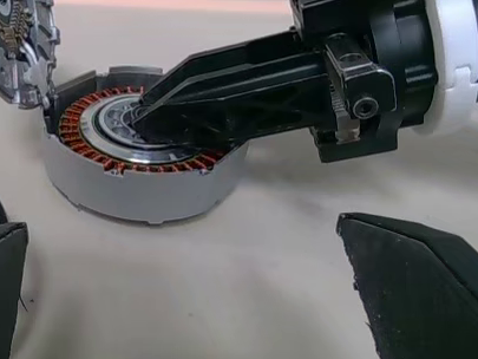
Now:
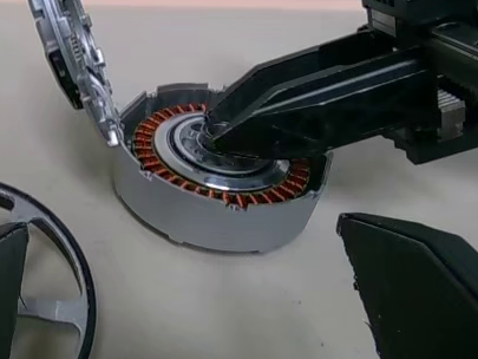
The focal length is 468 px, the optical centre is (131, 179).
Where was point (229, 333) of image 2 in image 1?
[304, 321]
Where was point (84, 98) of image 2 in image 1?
moved
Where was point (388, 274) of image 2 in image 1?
on the gripper
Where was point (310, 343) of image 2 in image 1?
hidden
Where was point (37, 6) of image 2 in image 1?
moved
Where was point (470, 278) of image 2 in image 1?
on the gripper
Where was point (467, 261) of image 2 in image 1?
on the gripper
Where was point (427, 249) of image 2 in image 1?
on the gripper
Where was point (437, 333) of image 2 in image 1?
on the gripper
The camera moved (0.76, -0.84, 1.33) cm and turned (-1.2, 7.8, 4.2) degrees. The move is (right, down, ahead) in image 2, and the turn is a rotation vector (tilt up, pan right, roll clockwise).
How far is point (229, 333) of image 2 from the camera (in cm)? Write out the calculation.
In image 1: (304, 321)
Lens distortion: small
With the camera's turn undone = (304, 321) rotated by (1.2, -7.8, -4.2) degrees = (243, 295)
Disparity in y = 295 − 333 = -38 px
Pixels from centre = 295 − 179 = 116 px
Depth = (focal length × move down − pixels from centre × move ahead) ÷ disparity = (468 × (-0.84) − 116 × 1.33) ÷ (-38) = (-393.12 − 154.28) ÷ (-38) = -547.4 ÷ (-38) = 14.4 cm
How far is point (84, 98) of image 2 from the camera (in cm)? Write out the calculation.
In image 1: it moved, so can't triangulate
Depth by eye ≈ 14.1 cm
